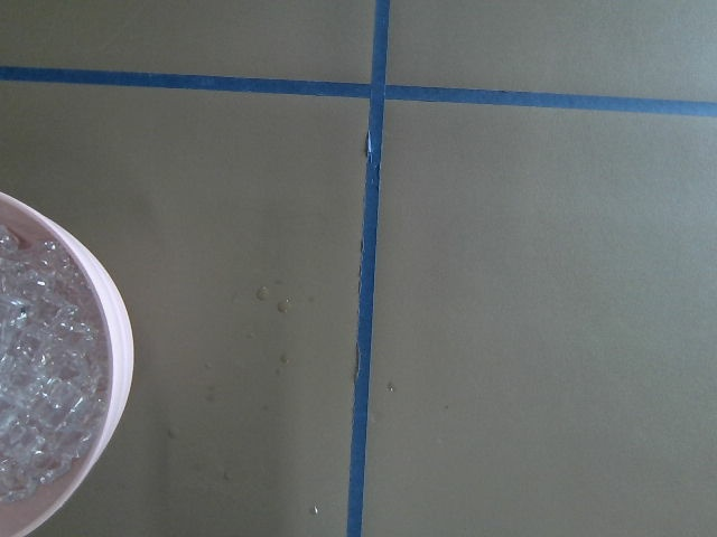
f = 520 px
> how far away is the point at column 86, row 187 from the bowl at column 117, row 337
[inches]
I get 5.4 inches.
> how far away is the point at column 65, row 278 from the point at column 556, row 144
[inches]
I get 13.4 inches.
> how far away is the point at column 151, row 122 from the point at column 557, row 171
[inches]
I get 11.4 inches.
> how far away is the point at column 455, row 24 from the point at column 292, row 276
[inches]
I get 8.4 inches.
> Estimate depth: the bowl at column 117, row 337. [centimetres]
Estimated at 28.5 centimetres.
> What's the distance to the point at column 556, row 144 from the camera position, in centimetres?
The camera is 36.7 centimetres from the point at column 556, row 144.
